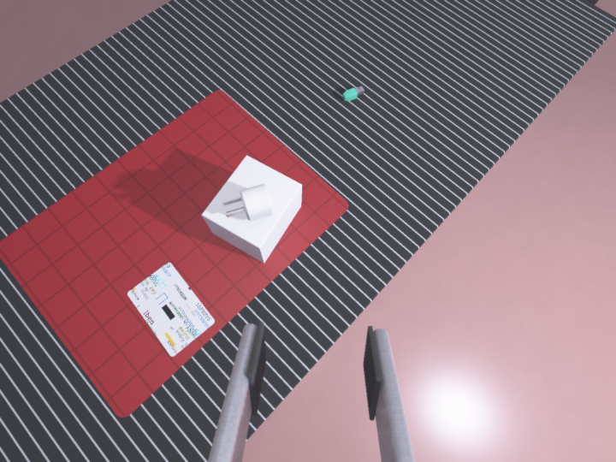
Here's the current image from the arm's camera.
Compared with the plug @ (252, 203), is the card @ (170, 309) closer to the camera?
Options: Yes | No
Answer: No
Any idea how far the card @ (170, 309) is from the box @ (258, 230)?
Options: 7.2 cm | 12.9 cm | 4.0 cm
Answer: 12.9 cm
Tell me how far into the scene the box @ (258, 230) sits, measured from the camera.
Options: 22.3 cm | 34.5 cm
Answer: 34.5 cm
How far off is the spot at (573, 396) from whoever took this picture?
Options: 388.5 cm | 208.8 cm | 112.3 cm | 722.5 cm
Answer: 112.3 cm
